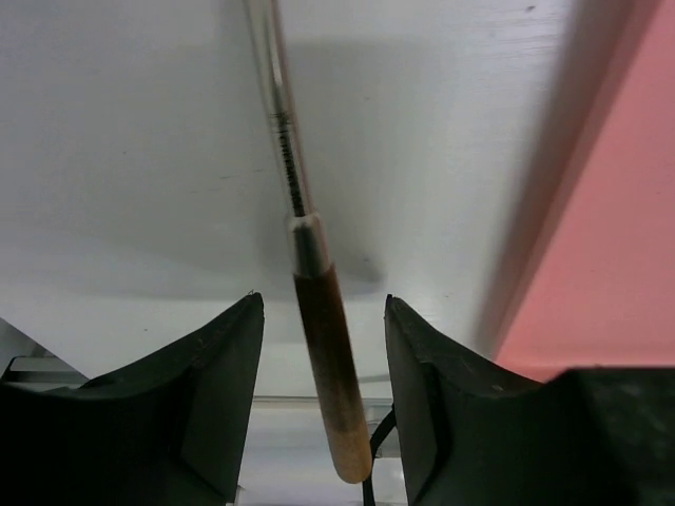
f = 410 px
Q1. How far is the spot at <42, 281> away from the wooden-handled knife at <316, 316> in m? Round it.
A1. roughly 0.13 m

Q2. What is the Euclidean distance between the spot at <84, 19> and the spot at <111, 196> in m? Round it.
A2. approx 0.06 m

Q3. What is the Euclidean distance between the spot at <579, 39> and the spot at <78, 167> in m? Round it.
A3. approx 0.13 m

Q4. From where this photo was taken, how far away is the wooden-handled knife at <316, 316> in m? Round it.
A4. It's 0.11 m away.

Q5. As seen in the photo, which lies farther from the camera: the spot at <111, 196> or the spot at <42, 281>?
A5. It would be the spot at <42, 281>.

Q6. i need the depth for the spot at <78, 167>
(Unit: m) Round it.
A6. Its depth is about 0.12 m.

